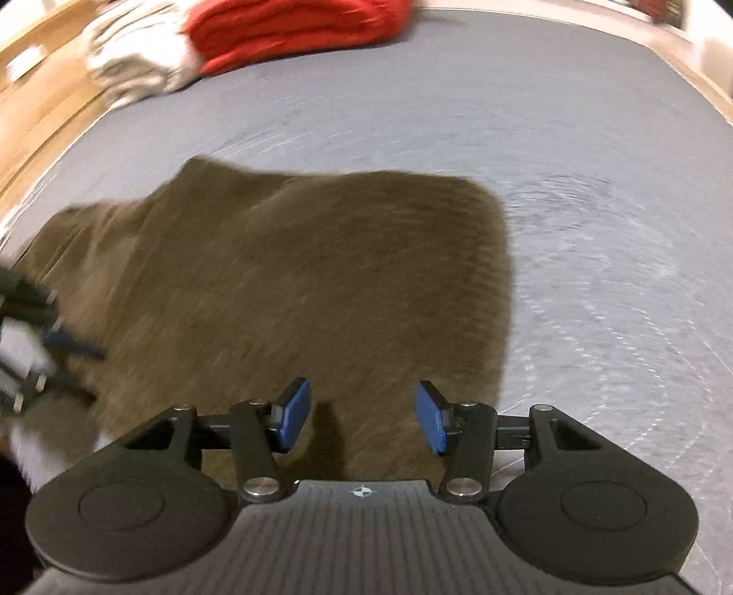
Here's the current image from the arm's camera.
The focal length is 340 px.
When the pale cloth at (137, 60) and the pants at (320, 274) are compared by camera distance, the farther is the pale cloth.
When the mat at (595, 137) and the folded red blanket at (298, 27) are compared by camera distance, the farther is the folded red blanket.
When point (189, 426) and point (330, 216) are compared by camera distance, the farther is point (330, 216).
